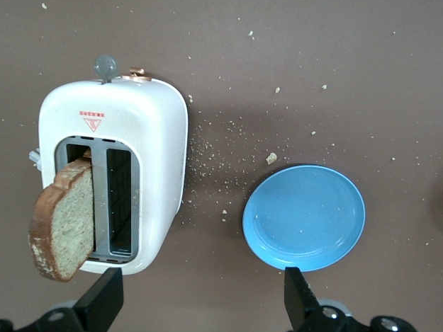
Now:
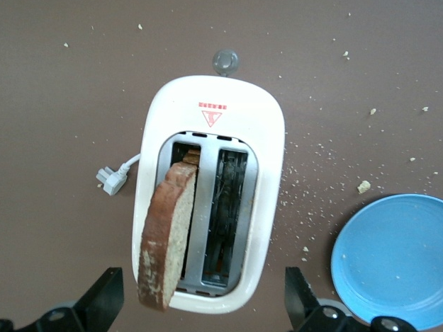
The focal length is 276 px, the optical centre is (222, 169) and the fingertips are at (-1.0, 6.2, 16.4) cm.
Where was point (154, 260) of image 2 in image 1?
[41, 251]
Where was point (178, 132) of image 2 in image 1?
[68, 136]
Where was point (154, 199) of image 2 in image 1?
[36, 205]
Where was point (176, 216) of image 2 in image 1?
[61, 214]
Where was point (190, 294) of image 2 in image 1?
[101, 262]
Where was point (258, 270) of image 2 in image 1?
[155, 241]
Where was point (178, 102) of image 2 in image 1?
[62, 111]
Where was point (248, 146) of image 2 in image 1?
[129, 147]
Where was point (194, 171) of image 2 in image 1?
[86, 169]
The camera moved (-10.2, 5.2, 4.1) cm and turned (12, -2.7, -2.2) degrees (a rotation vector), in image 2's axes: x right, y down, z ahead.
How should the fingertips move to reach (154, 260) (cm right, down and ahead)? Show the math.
Same point in image 1: (41, 251)
Lens distortion: small
Corrected for the turn = (41, 251) rotated by (-12, 2.7, 2.2) degrees = (40, 308)
Disparity in x = 40 - 154 = -114 px
Pixels from centre = 40 - 222 = -182 px
Depth = (focal length * move right - pixels from centre * move ahead) / disparity = (276 * (-10.2) - (-182) * 4.1) / (-114) = (-2815.2 - (-746.2)) / (-114) = -2069 / (-114) = 18.1 cm
Right of the camera = (x - centre x) * depth / focal length = (154 - 222) * 18.1 / 276 = -4.5 cm
Down from the camera = (y - centre y) * depth / focal length = (260 - 169) * 18.1 / 276 = 6.0 cm
Offset = (right, down, depth) - fingertips = (-4.5, 6.0, 18.1) - (-1.0, 6.2, 16.4) = (-3.5, -0.2, 1.7) cm
Between the fingers? no
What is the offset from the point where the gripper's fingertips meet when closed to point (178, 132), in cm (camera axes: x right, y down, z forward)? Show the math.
Same point in image 1: (68, 136)
Lens distortion: small
Corrected for the turn = (68, 136) rotated by (-12, 2.7, 2.2) degrees = (86, 189)
Disparity in x = 86 - 178 = -92 px
Pixels from centre = 86 - 222 = -136 px
Depth = (focal length * move right - pixels from centre * move ahead) / disparity = (276 * (-10.2) - (-136) * 4.1) / (-92) = (-2815.2 - (-557.6)) / (-92) = -2257.6 / (-92) = 24.5 cm
Right of the camera = (x - centre x) * depth / focal length = (178 - 222) * 24.5 / 276 = -3.9 cm
Down from the camera = (y - centre y) * depth / focal length = (132 - 169) * 24.5 / 276 = -3.3 cm
Offset = (right, down, depth) - fingertips = (-3.9, -3.3, 24.5) - (-1.0, 6.2, 16.4) = (-2.9, -9.5, 8.1) cm
Between the fingers? no
